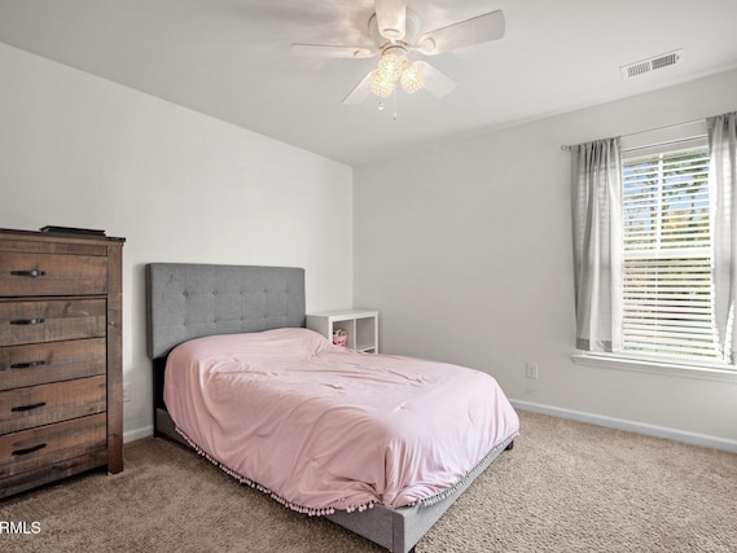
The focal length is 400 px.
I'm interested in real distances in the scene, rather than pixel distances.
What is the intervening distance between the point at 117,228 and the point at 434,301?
2.72 m

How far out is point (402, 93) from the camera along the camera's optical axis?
2.76m

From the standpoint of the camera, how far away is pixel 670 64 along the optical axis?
2468 millimetres

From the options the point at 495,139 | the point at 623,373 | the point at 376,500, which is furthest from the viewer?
the point at 495,139

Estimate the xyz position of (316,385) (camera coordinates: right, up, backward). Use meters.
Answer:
(-0.29, -0.59, -2.14)

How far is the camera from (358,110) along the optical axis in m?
3.04

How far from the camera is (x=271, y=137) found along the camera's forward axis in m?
3.59

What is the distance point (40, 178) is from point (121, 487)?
1808 mm

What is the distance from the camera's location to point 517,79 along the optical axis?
260 cm

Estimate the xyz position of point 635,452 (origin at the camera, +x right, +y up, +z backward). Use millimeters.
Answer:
(1687, -1118, -2588)

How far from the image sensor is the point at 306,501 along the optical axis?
1682 mm

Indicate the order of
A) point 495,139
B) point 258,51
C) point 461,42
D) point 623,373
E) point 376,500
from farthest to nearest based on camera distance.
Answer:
point 495,139 > point 623,373 > point 258,51 > point 461,42 > point 376,500

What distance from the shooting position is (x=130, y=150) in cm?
263

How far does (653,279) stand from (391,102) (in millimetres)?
2247

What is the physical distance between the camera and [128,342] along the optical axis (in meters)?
2.63

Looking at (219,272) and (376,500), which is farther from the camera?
(219,272)

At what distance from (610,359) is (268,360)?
97.9 inches

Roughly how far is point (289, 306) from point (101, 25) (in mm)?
2400

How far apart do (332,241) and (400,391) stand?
2.51 m

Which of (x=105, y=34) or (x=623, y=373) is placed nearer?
(x=105, y=34)

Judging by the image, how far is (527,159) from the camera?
3362mm

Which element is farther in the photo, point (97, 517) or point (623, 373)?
point (623, 373)

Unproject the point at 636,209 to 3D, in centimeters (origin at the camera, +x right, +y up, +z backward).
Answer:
(193, 49, -295)
